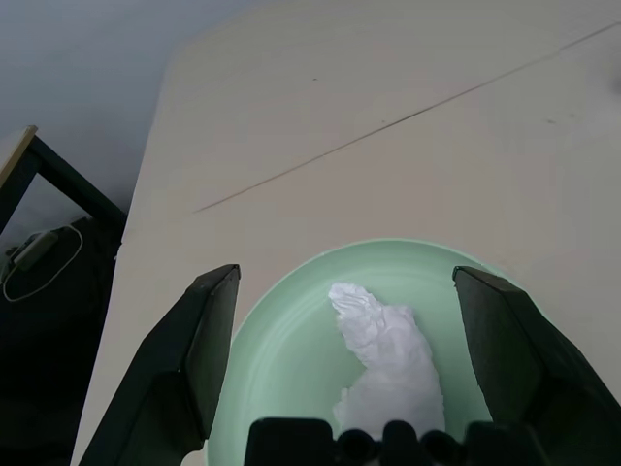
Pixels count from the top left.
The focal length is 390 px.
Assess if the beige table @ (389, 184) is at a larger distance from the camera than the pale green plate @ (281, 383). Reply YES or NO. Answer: YES
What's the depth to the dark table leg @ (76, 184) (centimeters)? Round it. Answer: 102
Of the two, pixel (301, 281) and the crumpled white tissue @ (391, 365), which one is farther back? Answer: pixel (301, 281)
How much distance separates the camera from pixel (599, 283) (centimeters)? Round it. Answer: 21
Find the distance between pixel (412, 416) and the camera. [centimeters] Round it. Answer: 17
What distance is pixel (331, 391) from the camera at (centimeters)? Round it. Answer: 22
